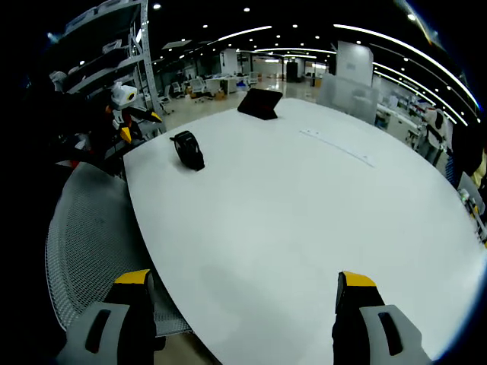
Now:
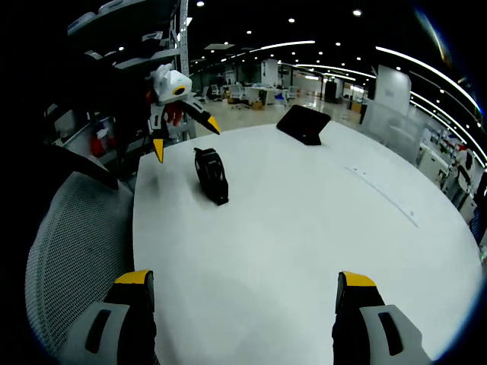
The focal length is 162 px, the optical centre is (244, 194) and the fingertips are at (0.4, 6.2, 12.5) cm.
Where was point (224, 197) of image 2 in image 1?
[201, 164]
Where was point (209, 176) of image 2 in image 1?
[187, 149]
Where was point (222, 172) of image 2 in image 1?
[197, 146]
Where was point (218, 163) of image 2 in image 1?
[193, 139]
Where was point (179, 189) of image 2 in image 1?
[164, 168]
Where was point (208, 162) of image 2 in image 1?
[185, 139]
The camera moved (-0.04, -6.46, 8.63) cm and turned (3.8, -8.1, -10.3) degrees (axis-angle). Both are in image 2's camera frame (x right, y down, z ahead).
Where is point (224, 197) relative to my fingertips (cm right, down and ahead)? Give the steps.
Same point in image 1: (201, 164)
Lens distortion: too large to triangulate
Depth by eye ≈ 30.4 cm
Right of the camera ≈ -3.9 cm
Down from the camera ≈ 0.7 cm
Offset = (right, down, depth) − fingertips = (-3.9, 0.7, 30.4) − (0.4, 6.2, 12.5) = (-4.3, -5.5, 17.9) cm
If I closed now, would that point be between the fingertips? no
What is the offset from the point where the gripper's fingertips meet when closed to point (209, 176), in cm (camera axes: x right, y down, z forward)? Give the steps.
Same point in image 1: (187, 149)
Lens distortion: too large to triangulate
Depth by eye ≈ 29.3 cm
Right of the camera ≈ -6.5 cm
Down from the camera ≈ -3.4 cm
Offset = (right, down, depth) − fingertips = (-6.5, -3.4, 29.3) − (0.4, 6.2, 12.5) = (-6.9, -9.6, 16.8) cm
If I closed now, would that point be between the fingertips? no
